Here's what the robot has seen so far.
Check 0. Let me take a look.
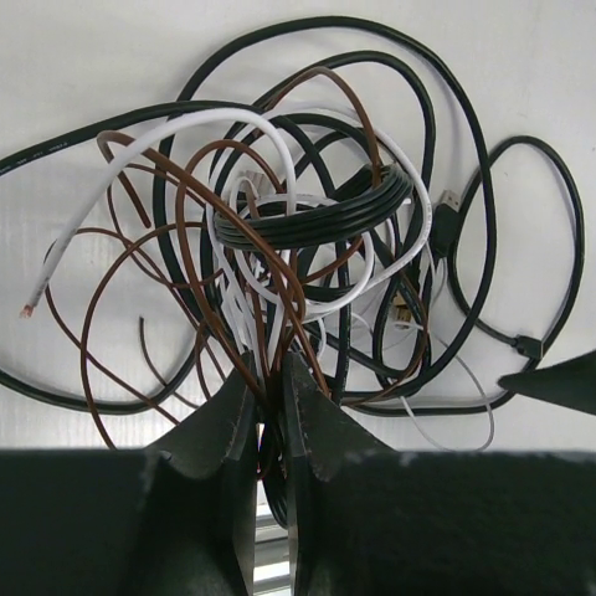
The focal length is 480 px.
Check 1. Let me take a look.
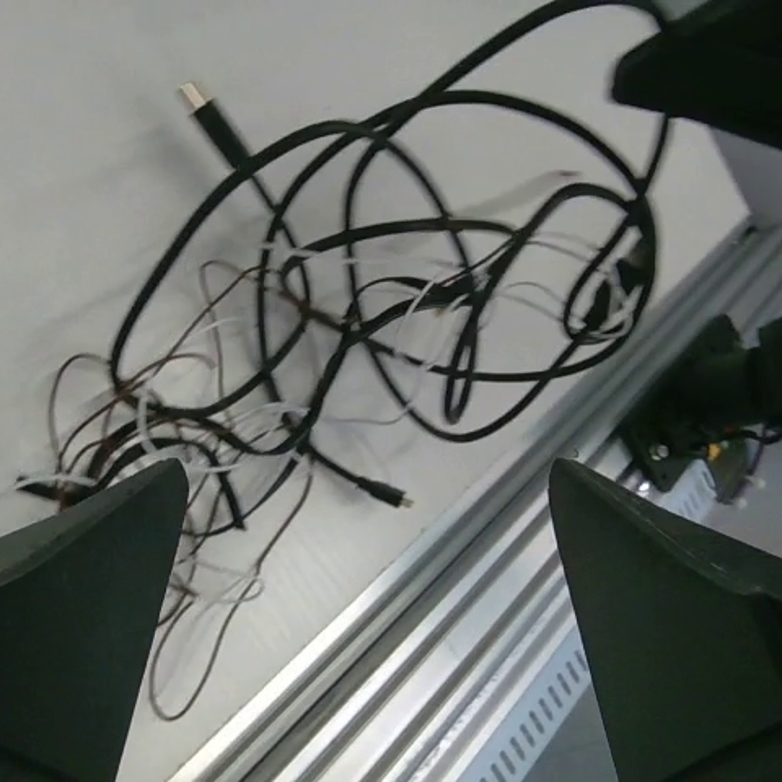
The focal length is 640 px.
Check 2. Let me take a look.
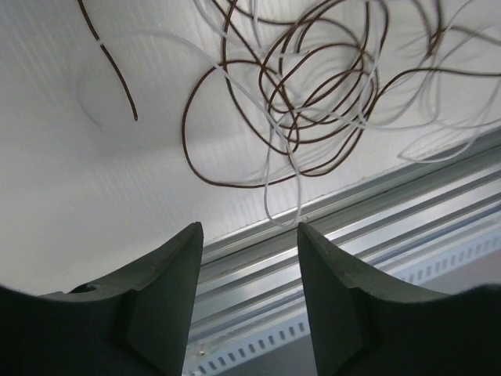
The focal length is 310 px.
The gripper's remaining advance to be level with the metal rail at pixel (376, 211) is 0.079m.
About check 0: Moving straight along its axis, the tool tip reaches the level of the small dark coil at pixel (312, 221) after 0.013m.
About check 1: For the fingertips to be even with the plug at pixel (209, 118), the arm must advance 0.243m.
